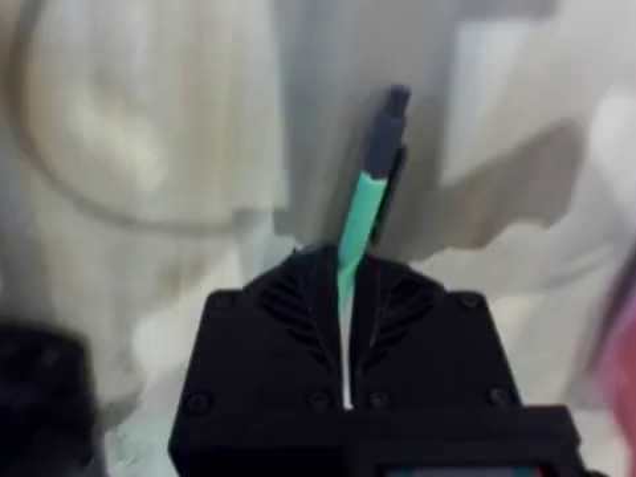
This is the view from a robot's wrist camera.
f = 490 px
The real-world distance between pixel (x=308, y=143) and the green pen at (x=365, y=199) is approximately 30 mm.
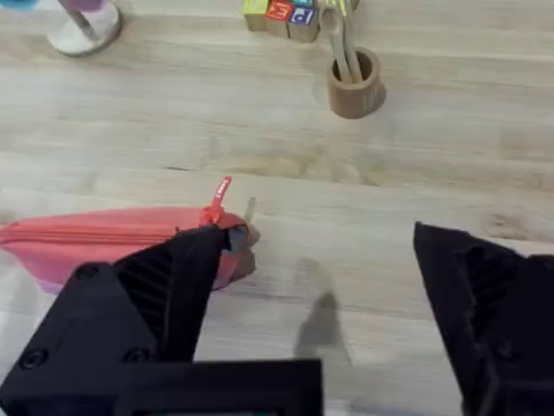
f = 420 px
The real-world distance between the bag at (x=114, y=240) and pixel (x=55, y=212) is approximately 164 mm.
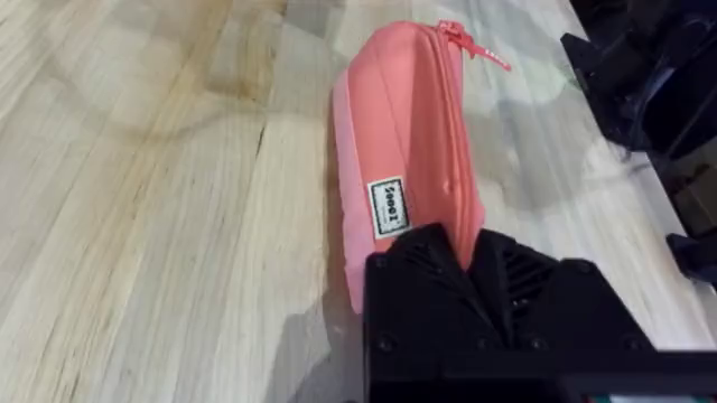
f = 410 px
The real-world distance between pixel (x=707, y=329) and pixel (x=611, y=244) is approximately 107 mm.
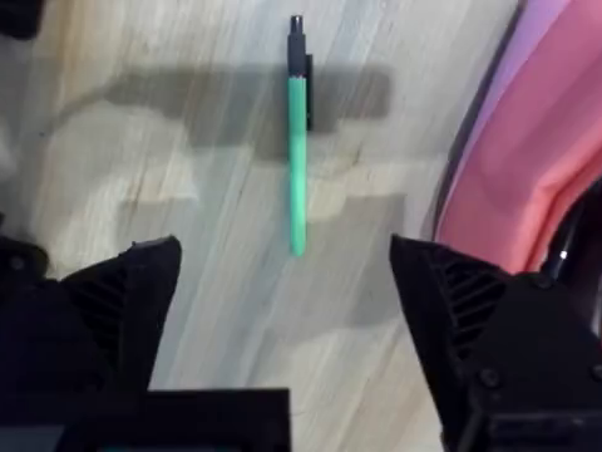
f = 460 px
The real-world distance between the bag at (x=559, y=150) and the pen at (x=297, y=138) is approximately 137 mm.
